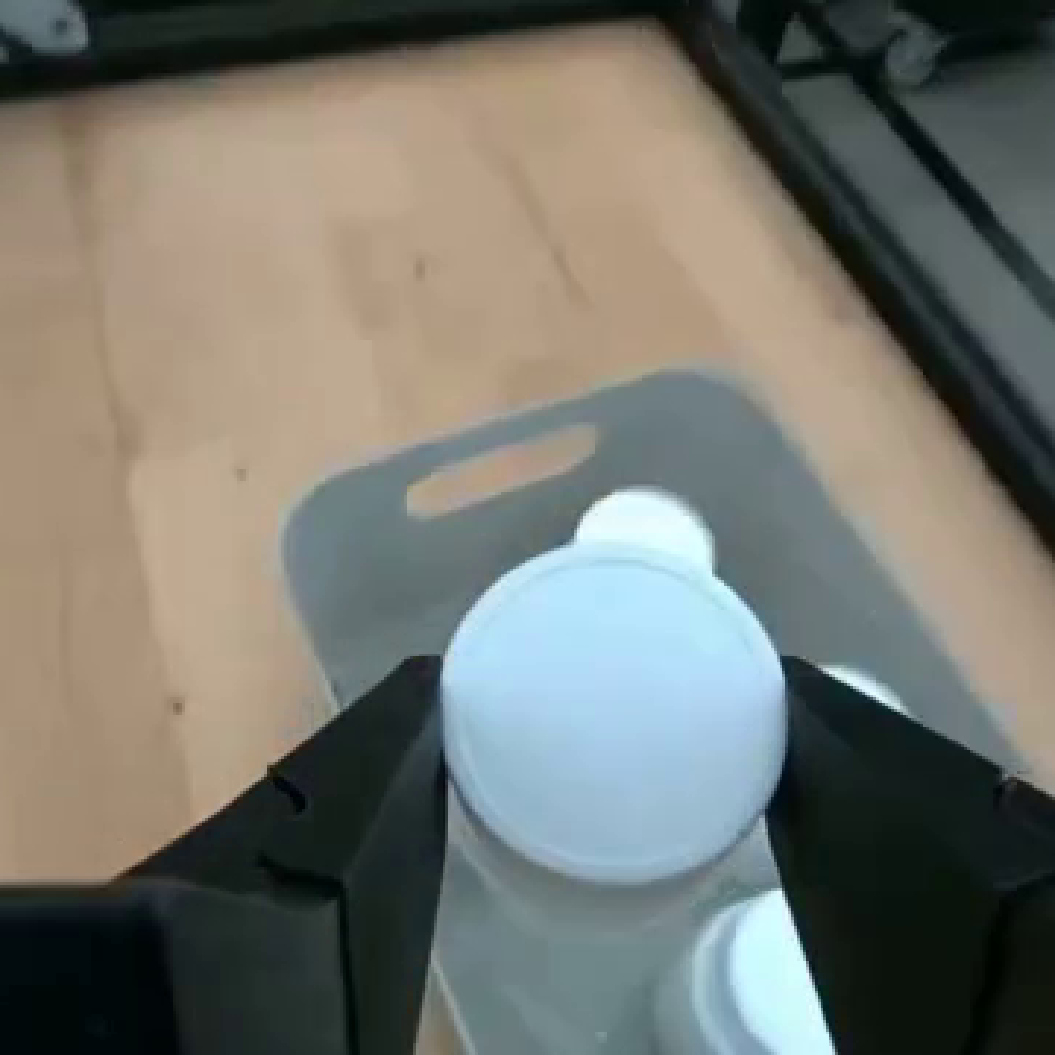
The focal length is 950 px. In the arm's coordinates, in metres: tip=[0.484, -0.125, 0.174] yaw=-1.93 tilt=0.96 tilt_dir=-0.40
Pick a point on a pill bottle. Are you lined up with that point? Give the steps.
Pill bottle: pixel (611, 719)
Spot straight below the gripper: (597, 691)
Gap right in the image ≈ -0.002 m
Gap up in the image ≈ -0.010 m
Image right, in the arm's axes = (cos(yaw), sin(yaw)) = (cos(-1.93), sin(-1.93)) = (-0.352, -0.936)
Image up, in the arm's axes = (-sin(yaw), cos(yaw)) = (0.936, -0.352)
Move = gap right × image right + gap up × image up = -0.002 × (-0.352, -0.936) + (-0.010) × (0.936, -0.352) = (-0.009, 0.005) m
Goal = tip + move = (0.484, -0.125) + (-0.009, 0.005) = (0.475, -0.120) m
Distance to move = √((-0.009)² + 0.005²) = 0.010 m
Lined up (within 0.02 m)? 0.010 < 0.02, so yes
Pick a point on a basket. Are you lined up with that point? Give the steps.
Basket: pixel (441, 528)
Spot straight below the gripper: (597, 691)
Gap right in the image ≈ -0.021 m
Gap up in the image ≈ 0.102 m
Image right, in the arm's axes = (cos(yaw), sin(yaw)) = (cos(-1.93), sin(-1.93)) = (-0.352, -0.936)
Image up, in the arm's axes = (-sin(yaw), cos(yaw)) = (0.936, -0.352)
Move = gap right × image right + gap up × image up = -0.021 × (-0.352, -0.936) + 0.102 × (0.936, -0.352) = (0.103, -0.016) m
Goal = tip + move = (0.484, -0.125) + (0.103, -0.016) = (0.587, -0.141) m
Distance to move = √(0.103² + (-0.016)²) = 0.104 m
Lined up (within 0.02 m)? 0.104 ≥ 0.02, so no
